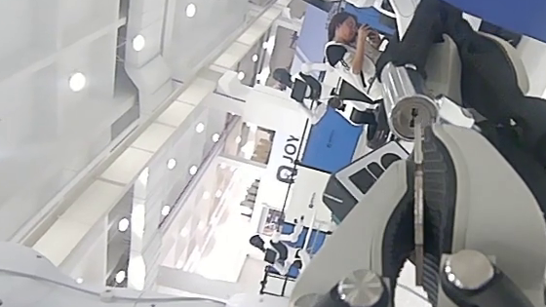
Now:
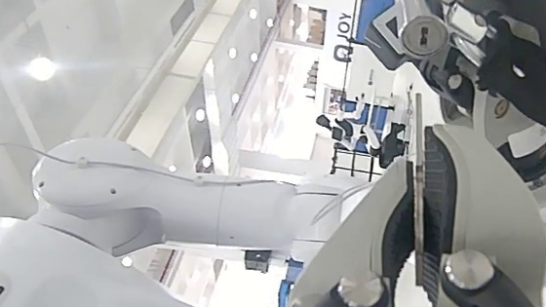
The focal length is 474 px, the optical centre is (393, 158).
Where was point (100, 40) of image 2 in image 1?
[33, 136]
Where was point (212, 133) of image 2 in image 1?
[132, 245]
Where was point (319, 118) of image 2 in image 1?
[253, 238]
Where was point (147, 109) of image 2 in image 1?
[68, 212]
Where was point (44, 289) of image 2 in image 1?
out of view
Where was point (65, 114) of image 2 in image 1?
out of view
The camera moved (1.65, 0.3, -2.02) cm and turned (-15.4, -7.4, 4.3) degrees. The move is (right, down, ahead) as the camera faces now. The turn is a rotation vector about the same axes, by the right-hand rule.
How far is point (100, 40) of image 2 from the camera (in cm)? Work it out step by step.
Same point in image 1: (33, 136)
Lens distortion: too large to triangulate
Estimated depth ~ 433.7 cm
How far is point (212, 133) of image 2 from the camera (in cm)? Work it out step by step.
Same point in image 1: (132, 245)
Lens distortion: too large to triangulate
Estimated depth ~ 545.9 cm
